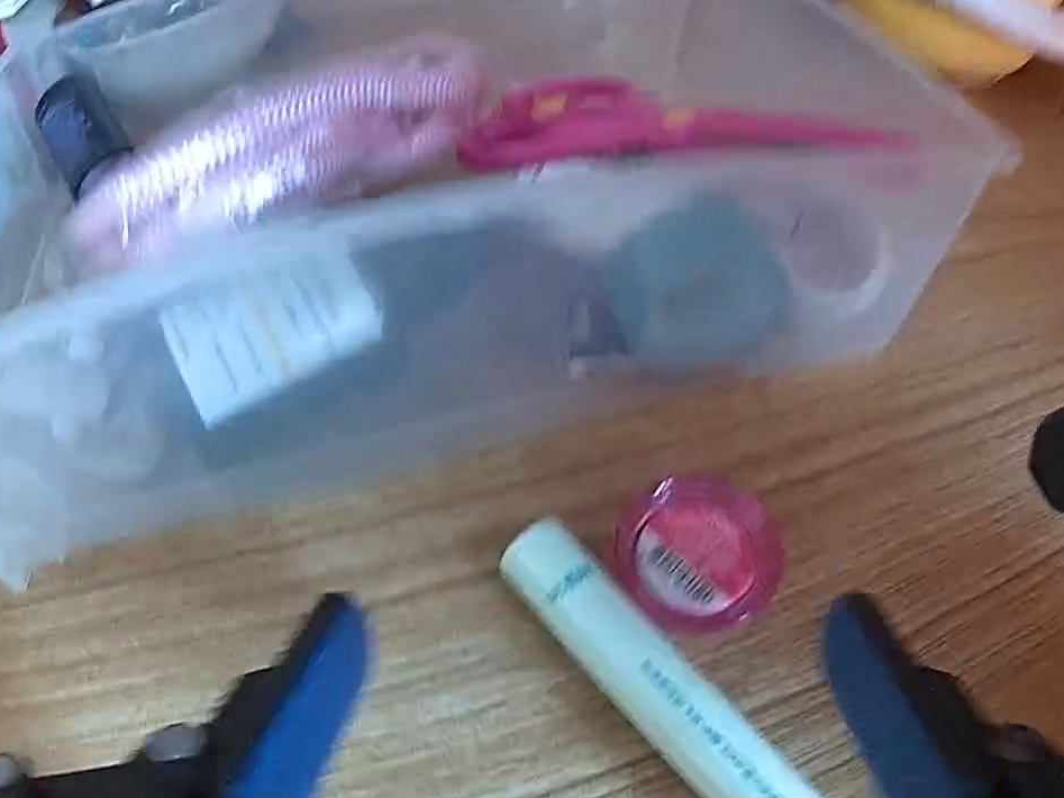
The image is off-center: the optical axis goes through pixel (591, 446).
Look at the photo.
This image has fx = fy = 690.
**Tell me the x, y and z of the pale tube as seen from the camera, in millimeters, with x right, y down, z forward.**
(20, 55, 113)

